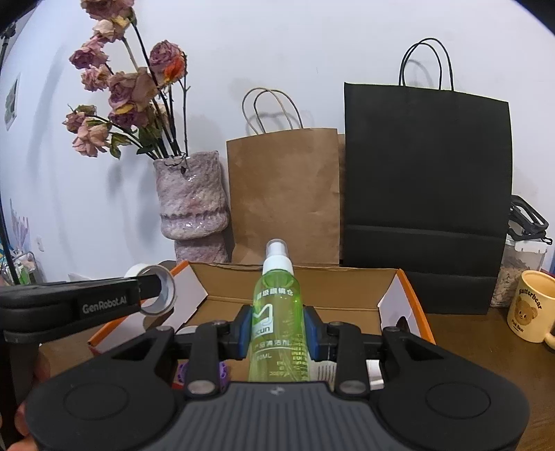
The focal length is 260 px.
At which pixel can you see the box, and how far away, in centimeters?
(312, 278), 36.4 centimeters

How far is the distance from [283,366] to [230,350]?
0.082ft

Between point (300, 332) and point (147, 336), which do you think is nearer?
point (147, 336)

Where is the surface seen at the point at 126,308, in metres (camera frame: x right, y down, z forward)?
(-0.076, 0.029, 0.110)

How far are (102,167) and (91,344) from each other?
64.1 centimetres

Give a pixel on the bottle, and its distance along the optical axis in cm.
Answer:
(278, 312), 12.4 cm

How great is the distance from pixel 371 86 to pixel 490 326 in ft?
1.26

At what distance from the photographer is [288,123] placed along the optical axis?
0.42m

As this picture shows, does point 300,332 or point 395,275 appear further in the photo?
point 395,275

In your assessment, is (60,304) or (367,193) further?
(367,193)

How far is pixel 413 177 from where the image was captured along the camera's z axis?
0.30 meters

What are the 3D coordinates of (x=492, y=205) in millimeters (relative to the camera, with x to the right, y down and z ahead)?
(293, -62, 259)

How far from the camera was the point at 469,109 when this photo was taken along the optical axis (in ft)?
0.77

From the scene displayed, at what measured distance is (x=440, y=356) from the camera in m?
0.07

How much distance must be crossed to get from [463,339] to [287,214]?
331mm

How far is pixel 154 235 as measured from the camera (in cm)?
62.9

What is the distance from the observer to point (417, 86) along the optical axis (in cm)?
32.6

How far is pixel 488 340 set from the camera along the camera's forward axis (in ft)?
0.83

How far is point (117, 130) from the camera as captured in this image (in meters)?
0.41
